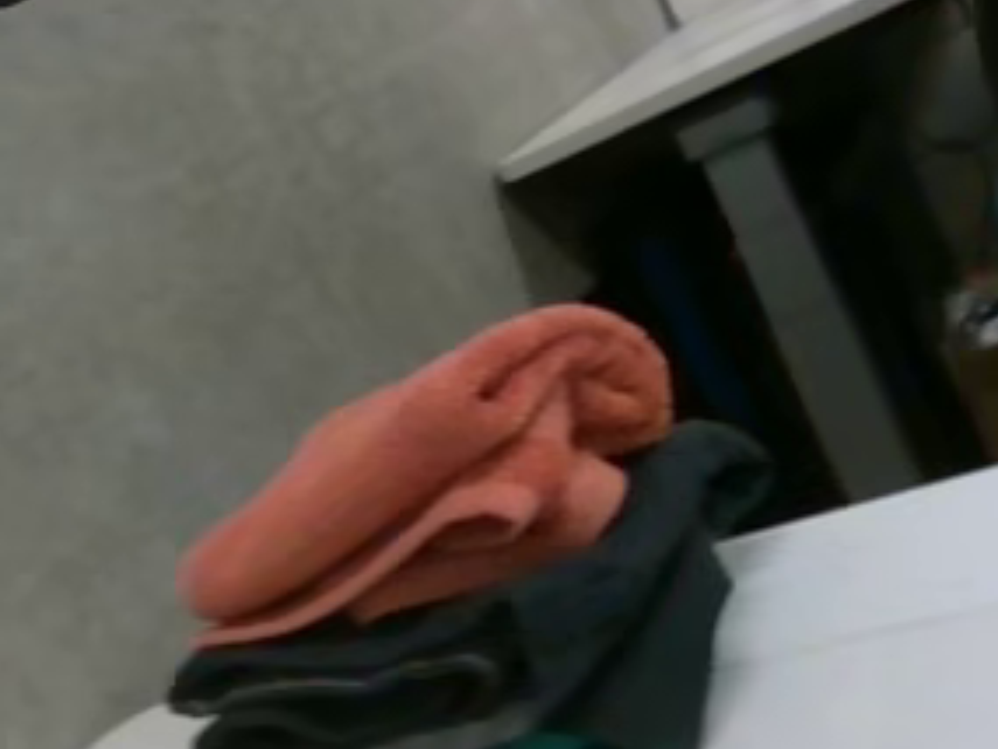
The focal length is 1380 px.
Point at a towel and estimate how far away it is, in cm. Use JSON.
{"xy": [456, 477], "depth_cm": 52.7}
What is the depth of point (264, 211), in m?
1.260
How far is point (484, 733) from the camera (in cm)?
52.5
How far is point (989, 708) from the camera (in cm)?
47.4
